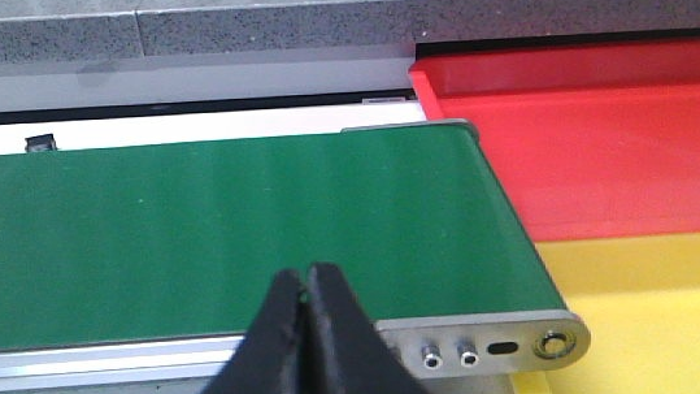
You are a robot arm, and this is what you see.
Work out how far left or right the yellow tray located at 644,346 is from the claw.
[A] 15.9 cm to the right [B] 15.9 cm to the left

[A]

The yellow tray located at 644,346 — depth?
[A] 30.8 cm [B] 44.2 cm [C] 63.6 cm

[A]

Give me the side offset to the red tray located at 591,138, measured from the fingertips.
[A] 20.9 cm to the right [B] 20.9 cm to the left

[A]

Does the hand have to go higher or lower in its camera image to point at the yellow tray located at 644,346?
[A] up [B] down

[B]

How far ahead of the fingertips, in the direction they point, is the red tray located at 591,138?
[A] 52.8 cm [B] 35.2 cm

[B]

